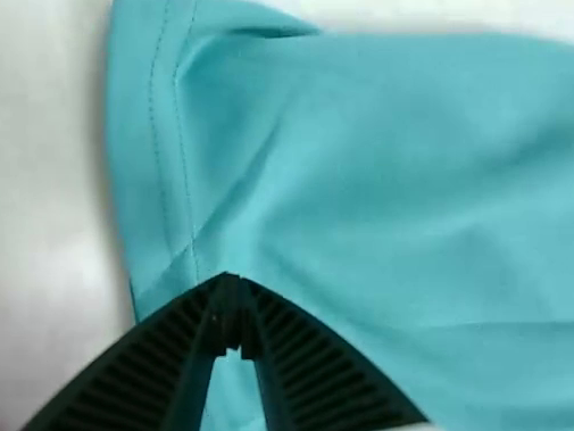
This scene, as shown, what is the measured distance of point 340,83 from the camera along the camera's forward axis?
0.497 ft

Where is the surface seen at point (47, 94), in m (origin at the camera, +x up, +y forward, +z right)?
(0.036, 0.150, -0.071)

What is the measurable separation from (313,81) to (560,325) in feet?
0.390

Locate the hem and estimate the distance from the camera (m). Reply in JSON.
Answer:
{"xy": [157, 137], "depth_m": 0.154}

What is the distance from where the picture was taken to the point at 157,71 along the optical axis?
0.148m

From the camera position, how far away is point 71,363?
0.182 meters

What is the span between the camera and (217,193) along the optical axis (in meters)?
0.161

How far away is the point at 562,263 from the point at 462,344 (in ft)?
0.139

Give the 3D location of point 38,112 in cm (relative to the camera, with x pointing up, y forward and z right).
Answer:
(3.1, 15.2, -7.5)

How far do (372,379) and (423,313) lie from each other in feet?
0.300

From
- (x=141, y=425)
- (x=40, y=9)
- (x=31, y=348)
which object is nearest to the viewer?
(x=141, y=425)

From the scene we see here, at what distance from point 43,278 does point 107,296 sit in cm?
2.2

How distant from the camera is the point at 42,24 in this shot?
144 mm

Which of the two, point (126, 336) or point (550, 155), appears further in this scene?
point (550, 155)

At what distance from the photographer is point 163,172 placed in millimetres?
158

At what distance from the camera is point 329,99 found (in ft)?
0.500

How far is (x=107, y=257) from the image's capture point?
0.168 meters

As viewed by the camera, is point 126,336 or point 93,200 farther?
point 93,200
